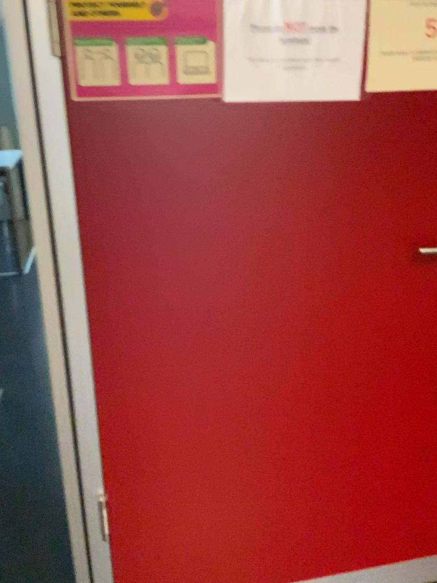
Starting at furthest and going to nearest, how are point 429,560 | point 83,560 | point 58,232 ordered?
point 429,560
point 83,560
point 58,232

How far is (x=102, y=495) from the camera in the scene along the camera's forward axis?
1.64 m

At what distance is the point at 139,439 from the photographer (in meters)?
1.62

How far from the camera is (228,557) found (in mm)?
1807

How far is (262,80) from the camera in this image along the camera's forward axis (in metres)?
1.36

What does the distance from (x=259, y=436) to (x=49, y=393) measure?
106cm

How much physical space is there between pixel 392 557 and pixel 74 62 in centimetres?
156

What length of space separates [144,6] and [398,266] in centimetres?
82

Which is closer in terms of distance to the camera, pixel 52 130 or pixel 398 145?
pixel 52 130

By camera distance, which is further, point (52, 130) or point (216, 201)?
point (216, 201)

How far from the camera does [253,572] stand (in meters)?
1.84

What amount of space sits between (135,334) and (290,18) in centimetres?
76

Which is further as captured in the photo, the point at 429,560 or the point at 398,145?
the point at 429,560

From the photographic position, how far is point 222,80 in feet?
4.41

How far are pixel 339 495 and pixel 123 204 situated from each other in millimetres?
980

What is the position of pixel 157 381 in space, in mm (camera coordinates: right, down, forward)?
(-142, 207, 1572)

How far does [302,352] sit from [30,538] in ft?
3.89

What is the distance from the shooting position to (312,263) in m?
1.53

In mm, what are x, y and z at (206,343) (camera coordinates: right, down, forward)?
(-27, 121, 1560)

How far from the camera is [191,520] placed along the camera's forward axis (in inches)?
68.4

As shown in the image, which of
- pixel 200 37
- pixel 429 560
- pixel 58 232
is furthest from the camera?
pixel 429 560

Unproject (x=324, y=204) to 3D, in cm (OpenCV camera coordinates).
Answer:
(24, -20, 149)

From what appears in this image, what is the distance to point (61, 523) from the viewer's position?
227 cm
